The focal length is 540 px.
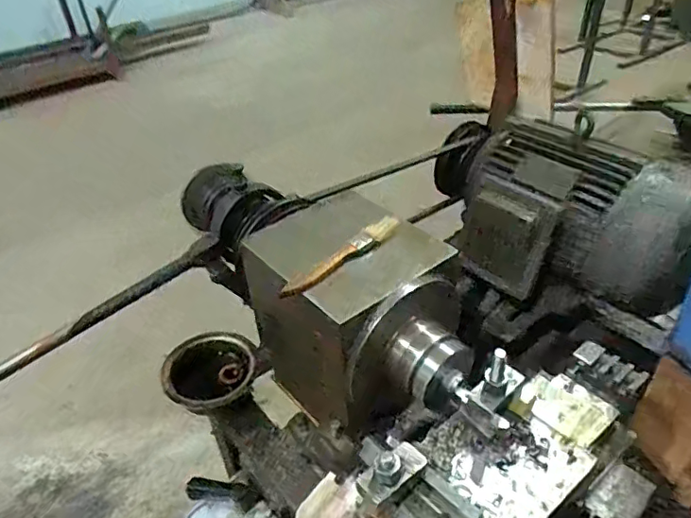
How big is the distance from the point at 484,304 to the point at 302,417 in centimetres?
29.8

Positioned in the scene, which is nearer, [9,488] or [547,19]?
[547,19]

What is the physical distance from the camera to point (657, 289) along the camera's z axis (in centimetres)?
65.5

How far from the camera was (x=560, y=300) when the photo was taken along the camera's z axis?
74.6 centimetres

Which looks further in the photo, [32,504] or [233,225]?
[32,504]

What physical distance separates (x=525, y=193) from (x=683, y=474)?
0.363 metres

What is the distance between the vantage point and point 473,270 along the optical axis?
0.757m

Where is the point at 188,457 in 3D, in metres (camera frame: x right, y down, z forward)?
(-0.448, 0.565, 1.547)

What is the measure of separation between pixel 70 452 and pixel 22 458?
0.135 m

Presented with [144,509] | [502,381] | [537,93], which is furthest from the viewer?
[144,509]

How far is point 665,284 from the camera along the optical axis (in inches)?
25.51

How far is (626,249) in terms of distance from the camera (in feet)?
2.139

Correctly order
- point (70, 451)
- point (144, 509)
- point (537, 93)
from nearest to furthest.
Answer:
1. point (537, 93)
2. point (144, 509)
3. point (70, 451)

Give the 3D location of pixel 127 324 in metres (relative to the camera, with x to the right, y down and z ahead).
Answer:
(-0.652, 0.196, 1.616)

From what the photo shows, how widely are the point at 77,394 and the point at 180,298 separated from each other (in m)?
0.402

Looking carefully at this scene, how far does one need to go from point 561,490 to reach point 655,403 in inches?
10.42

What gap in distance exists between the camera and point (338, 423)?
55.9cm

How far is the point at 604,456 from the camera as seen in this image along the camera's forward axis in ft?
1.722

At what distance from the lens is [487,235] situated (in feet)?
2.359

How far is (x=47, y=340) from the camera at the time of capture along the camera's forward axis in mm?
603

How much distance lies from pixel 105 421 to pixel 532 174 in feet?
4.956

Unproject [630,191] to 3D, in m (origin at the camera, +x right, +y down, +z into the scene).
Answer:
(0.340, -0.081, 0.653)

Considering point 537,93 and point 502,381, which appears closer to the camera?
point 502,381
